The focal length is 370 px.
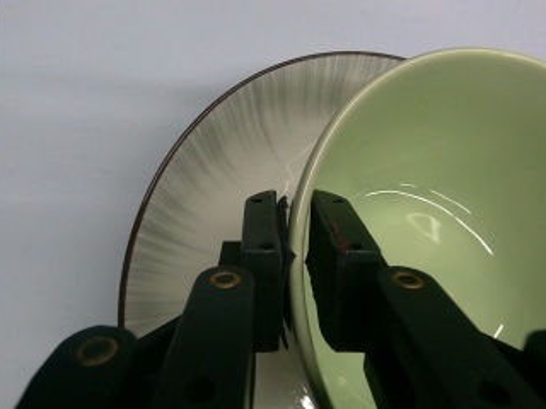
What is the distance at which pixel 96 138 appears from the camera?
0.140 metres

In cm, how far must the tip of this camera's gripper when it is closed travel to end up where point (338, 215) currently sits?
2.8

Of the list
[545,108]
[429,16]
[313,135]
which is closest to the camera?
[545,108]

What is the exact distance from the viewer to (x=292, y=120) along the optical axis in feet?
0.479

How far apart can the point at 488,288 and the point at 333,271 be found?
109 mm

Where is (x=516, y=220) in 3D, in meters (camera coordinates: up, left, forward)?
(-0.006, -0.093, 0.144)

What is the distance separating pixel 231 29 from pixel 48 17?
0.246ft

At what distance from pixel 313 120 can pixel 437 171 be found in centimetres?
5.2

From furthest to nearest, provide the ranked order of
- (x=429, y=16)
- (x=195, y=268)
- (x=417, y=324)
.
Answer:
(x=429, y=16) → (x=195, y=268) → (x=417, y=324)

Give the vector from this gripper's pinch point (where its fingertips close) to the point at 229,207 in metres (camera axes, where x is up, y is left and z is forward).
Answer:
(0.007, 0.021, 0.024)

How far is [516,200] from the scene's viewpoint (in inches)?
5.52

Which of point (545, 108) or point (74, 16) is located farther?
point (74, 16)

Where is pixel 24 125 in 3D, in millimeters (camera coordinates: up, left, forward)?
(30, 93, 134)

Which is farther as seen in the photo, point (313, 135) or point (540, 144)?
point (313, 135)

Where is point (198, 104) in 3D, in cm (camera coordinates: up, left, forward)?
(4.2, 3.1, 15.4)

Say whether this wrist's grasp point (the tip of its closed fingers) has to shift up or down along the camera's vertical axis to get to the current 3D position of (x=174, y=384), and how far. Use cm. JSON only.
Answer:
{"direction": "down", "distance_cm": 1.6}

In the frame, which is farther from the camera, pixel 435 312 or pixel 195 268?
pixel 195 268

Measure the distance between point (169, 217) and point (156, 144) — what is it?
42mm

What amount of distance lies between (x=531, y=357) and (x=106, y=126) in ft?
0.475

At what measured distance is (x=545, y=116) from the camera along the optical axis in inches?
4.28

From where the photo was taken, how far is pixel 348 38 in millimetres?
182

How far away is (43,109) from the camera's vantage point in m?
0.137

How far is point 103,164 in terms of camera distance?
139 mm

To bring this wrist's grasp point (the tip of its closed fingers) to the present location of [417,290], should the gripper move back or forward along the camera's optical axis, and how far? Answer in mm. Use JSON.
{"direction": "back", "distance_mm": 46}

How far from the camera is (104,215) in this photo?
0.135 m

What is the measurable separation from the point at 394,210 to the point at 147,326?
4.09 inches

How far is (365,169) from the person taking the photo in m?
0.137
